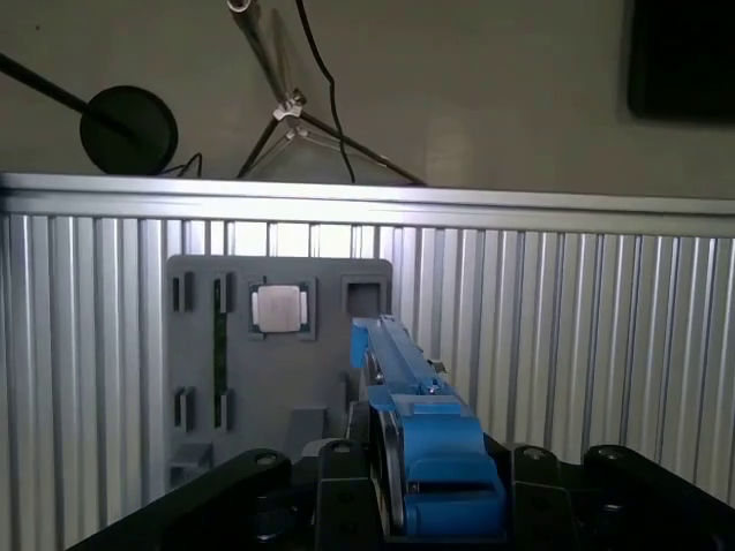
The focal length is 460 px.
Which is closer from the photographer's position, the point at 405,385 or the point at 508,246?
the point at 405,385

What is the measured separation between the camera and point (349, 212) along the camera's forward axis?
0.437m

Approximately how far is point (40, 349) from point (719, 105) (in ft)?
5.429

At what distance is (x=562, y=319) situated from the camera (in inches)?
17.81

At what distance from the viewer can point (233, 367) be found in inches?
16.76

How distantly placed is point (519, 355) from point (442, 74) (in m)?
1.063

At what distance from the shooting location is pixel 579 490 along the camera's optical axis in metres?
0.110

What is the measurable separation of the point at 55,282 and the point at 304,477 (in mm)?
417

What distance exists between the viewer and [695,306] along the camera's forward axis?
460 mm

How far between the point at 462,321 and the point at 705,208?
27.0cm

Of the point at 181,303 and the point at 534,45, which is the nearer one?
the point at 181,303

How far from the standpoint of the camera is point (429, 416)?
119 millimetres

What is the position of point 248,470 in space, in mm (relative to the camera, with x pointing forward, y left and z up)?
(102, 27, -44)

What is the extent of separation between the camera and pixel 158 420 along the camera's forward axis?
0.428 m

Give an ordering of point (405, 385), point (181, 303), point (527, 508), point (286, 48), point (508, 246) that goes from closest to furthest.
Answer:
point (527, 508) < point (405, 385) < point (181, 303) < point (508, 246) < point (286, 48)

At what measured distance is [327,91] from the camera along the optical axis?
1.268 m

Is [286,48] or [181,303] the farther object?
[286,48]

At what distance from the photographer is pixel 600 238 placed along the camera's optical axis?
1.494 feet

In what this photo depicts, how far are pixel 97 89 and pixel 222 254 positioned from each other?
1110mm

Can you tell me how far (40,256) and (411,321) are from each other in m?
0.350

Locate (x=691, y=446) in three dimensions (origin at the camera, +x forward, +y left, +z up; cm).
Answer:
(46.2, -33.4, -17.6)

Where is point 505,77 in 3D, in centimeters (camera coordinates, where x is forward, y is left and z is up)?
(130.3, -39.5, 56.4)

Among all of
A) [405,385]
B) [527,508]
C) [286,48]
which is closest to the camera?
[527,508]
